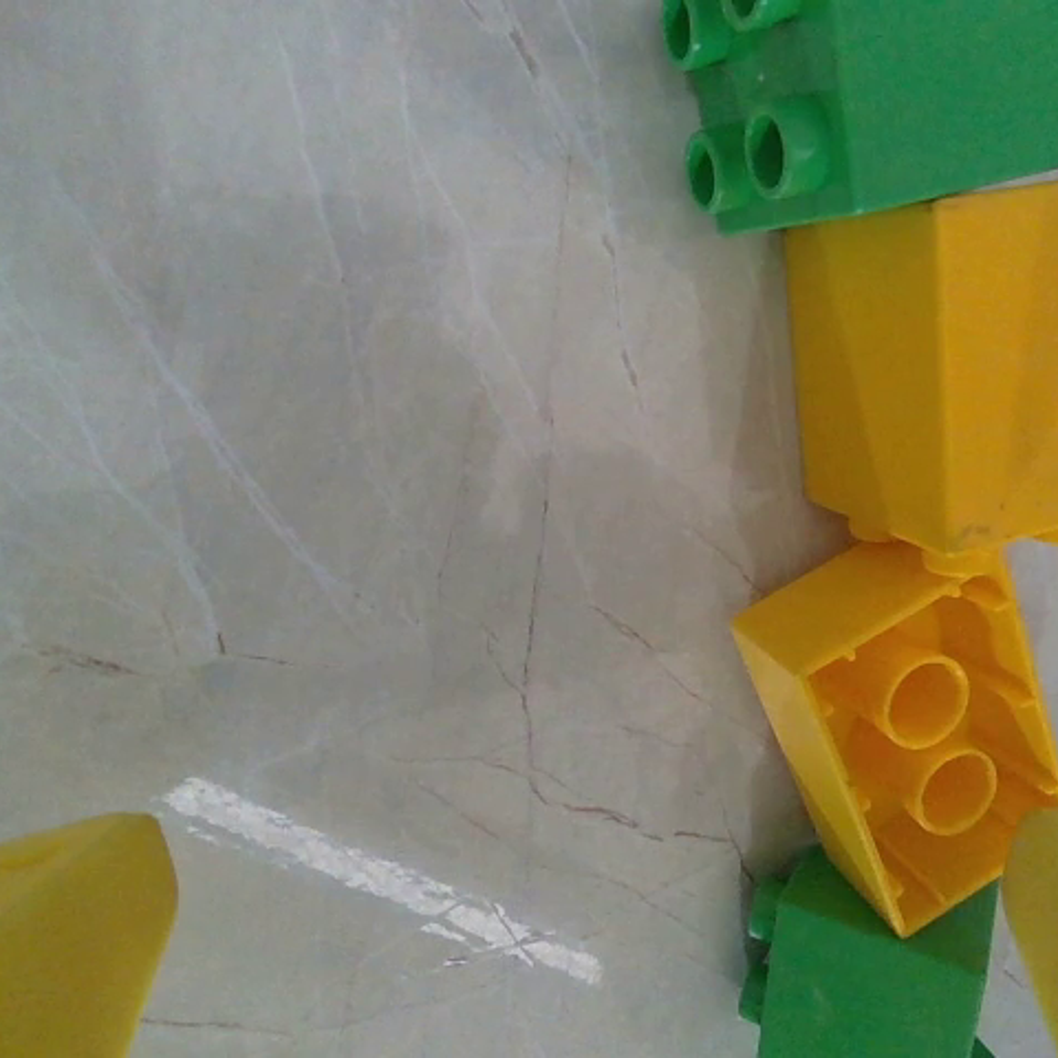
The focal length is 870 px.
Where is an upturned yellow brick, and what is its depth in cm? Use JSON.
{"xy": [913, 750], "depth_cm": 11.7}
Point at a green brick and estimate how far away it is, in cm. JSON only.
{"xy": [924, 100], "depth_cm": 8.1}
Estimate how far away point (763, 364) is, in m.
0.12
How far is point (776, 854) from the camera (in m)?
0.14
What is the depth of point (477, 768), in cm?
12.1
